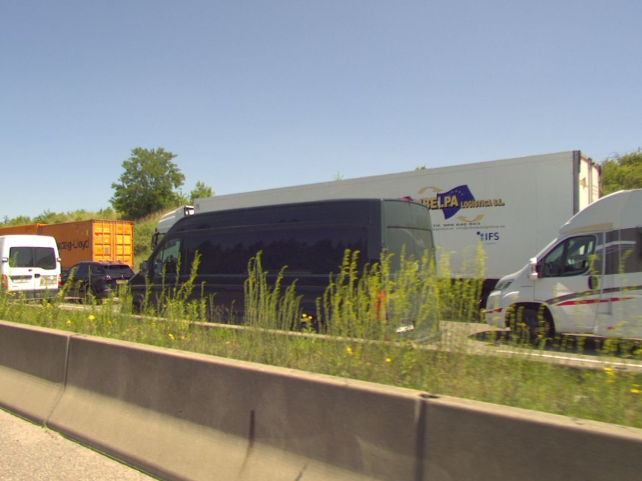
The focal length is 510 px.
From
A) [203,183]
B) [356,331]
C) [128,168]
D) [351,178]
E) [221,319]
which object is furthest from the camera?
[128,168]

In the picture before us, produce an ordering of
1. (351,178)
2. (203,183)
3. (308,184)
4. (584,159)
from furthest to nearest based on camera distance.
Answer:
1. (203,183)
2. (308,184)
3. (351,178)
4. (584,159)

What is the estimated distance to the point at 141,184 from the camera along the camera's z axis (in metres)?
52.9

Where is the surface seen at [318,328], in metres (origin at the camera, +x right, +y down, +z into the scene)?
(-0.04, 1.25, 7.48)

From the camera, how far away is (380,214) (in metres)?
7.13

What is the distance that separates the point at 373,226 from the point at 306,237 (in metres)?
1.10

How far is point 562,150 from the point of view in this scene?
12624 millimetres

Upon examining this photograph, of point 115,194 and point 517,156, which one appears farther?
point 115,194

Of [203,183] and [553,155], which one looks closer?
[553,155]

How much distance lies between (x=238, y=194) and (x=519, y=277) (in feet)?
36.6

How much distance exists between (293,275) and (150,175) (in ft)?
155

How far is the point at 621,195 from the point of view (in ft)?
29.6

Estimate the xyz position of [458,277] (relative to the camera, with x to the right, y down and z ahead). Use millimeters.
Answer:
(918, 248, 3598)

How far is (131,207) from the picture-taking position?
2072 inches

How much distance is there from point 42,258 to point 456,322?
56.4 feet

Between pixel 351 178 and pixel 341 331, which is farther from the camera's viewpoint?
pixel 351 178

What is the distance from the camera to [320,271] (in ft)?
24.9

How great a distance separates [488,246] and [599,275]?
6.56m

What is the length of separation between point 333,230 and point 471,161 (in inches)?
297

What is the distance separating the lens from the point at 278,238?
8.10 m

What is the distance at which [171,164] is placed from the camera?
57504 mm

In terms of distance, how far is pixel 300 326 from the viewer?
7714 millimetres

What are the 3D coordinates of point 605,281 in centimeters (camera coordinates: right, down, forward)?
(474, 68, 918)
